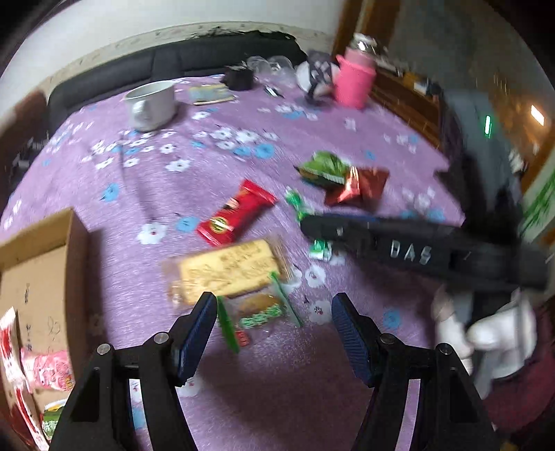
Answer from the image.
Input: Quick one: depth of the green packet near (326, 171)? Use metres. Roughly is fine. Reply in plain English.
Output: The depth is 0.19 metres.
Input: Please estimate the real-world length of the yellow snack bar, taking its longest visible dimension. Use metres. Roughly is fine. Reply in plain English.
Output: My estimate is 0.07 metres.
Input: Is the yellow snack bar's width under 0.063 metres?
Output: yes
Input: Next, the distance between the yellow snack bar near (236, 270) and the green packet near (326, 171). Use metres. Roughly is fine. Reply in plain English.
Output: Around 0.12 metres, point to point.
